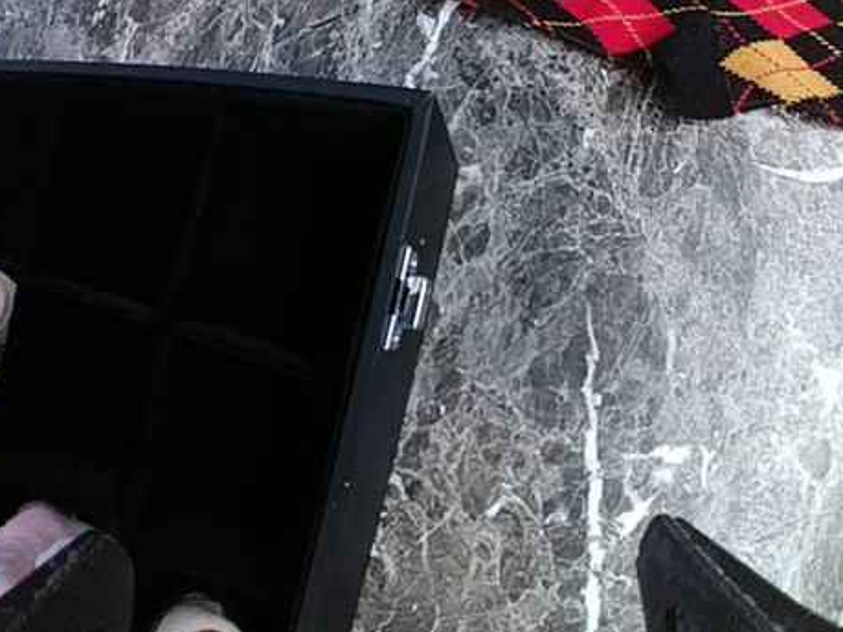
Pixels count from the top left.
Prompt: Is the argyle sock @ 741,39 inside a full-height crop that spans from the image's left edge to the gripper?
Response: no

Prompt: Hit the black box @ 217,241 sideways toward the nearest side edge of the frame. Which way is that, left or right?
Response: left

